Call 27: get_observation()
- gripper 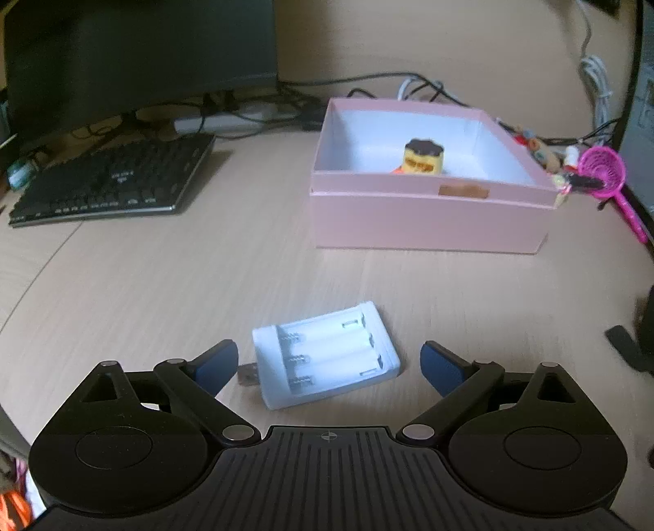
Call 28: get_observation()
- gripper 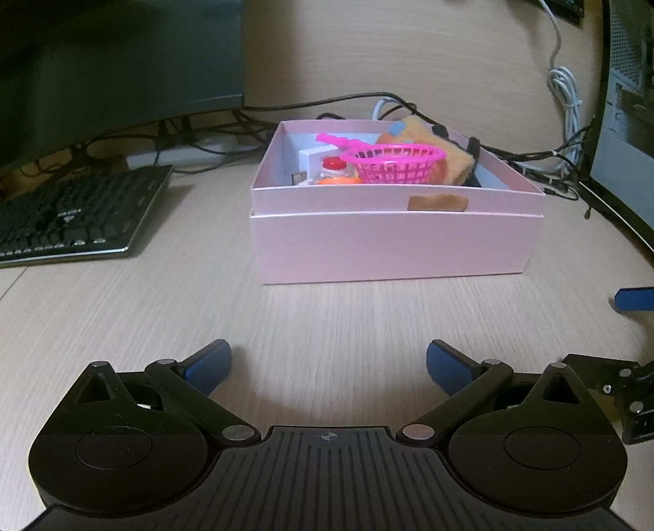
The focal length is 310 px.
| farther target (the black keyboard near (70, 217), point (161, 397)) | black keyboard near (70, 217) |
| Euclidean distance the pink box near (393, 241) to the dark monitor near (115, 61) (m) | 0.405 |
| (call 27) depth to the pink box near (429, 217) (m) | 0.213 |
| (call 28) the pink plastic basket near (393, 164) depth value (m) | 0.211 |
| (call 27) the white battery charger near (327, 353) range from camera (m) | 0.156 |
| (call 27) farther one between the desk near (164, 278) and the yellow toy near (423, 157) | yellow toy |
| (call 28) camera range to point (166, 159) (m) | 0.400 |
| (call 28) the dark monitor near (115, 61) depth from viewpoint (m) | 0.251 |
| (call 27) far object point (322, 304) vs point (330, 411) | point (322, 304) |
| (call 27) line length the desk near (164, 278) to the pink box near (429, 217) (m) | 0.216 |
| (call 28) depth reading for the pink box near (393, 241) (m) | 0.186 |
